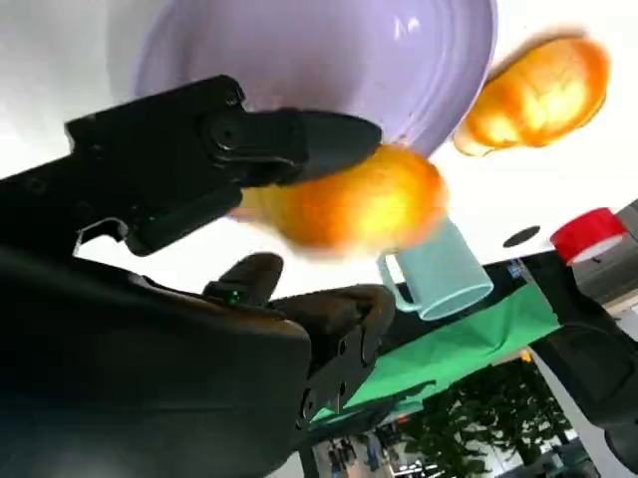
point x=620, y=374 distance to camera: 116.8 centimetres
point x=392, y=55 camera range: 21.8 centimetres
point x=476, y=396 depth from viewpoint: 375.4 centimetres
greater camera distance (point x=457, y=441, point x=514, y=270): point x=457, y=441
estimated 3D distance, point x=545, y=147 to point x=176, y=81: 34.3 centimetres
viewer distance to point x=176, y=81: 18.7 centimetres
